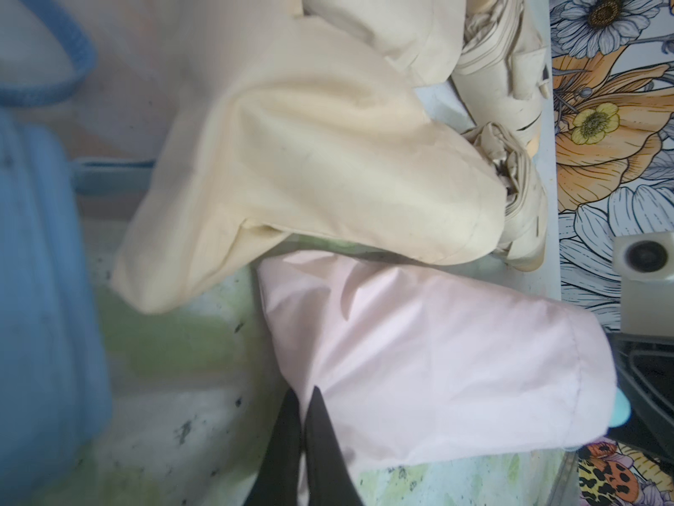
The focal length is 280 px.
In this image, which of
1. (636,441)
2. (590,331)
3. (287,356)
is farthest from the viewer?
(636,441)

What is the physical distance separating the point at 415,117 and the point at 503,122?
0.169m

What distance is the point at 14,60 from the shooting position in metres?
0.051

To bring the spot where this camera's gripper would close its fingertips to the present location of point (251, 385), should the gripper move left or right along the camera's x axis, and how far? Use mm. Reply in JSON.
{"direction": "left", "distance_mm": 18}

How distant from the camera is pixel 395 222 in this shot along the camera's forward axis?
90 mm

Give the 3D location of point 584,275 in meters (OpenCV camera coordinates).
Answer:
(0.427, 0.035, 0.551)

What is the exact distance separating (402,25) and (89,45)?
11.2 centimetres

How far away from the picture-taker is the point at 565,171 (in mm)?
560

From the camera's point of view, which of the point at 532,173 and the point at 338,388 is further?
the point at 532,173

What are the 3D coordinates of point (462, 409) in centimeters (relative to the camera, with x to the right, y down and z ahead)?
(4.4, 5.2, 10.9)

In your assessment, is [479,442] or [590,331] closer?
[479,442]

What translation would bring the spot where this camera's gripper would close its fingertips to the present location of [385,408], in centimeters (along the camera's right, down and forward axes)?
(2.6, 0.0, 0.2)

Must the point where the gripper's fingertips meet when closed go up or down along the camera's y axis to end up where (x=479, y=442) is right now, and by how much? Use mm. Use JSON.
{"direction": "down", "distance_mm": 18}

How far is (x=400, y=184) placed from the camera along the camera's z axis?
83mm

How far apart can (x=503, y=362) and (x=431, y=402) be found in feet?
0.109

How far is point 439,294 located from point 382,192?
0.052 m

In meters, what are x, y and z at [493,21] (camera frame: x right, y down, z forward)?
(0.086, -0.121, 0.166)

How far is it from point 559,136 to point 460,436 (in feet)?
2.085

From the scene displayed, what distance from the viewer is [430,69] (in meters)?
0.141

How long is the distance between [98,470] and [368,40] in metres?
0.158

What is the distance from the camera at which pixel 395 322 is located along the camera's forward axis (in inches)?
4.00

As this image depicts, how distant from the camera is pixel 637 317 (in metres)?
0.249

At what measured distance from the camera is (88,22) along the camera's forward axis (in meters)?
0.061

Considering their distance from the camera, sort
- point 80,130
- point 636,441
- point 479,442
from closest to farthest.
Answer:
point 80,130
point 479,442
point 636,441

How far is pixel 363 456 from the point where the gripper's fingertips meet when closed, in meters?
0.024

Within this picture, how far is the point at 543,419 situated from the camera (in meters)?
0.121

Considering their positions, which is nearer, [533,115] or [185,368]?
[185,368]
